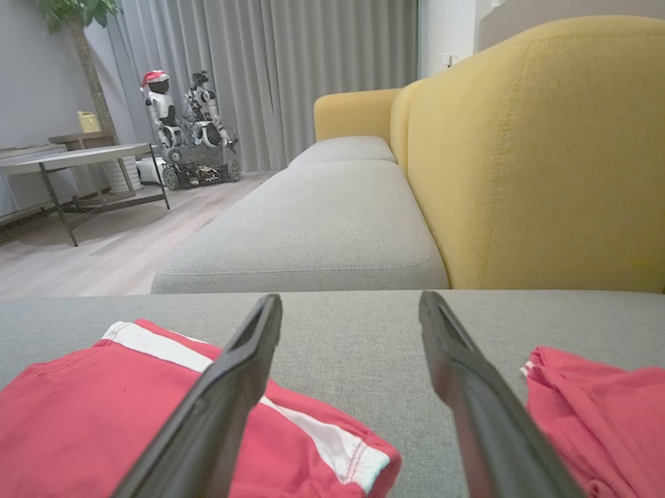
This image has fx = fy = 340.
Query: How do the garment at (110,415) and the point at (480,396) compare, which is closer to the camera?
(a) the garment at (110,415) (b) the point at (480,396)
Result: b
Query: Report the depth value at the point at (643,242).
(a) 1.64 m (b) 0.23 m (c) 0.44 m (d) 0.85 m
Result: c
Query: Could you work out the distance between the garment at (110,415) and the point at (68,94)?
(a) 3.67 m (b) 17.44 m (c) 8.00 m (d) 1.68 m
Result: a
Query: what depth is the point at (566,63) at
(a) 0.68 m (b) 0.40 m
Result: b
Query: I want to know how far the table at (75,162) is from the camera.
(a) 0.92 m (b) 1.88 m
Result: b
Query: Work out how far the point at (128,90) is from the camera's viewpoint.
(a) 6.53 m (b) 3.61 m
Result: b
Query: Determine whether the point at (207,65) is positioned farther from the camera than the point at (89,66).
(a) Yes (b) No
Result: a
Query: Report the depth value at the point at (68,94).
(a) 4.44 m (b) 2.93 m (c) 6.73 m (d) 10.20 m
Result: b
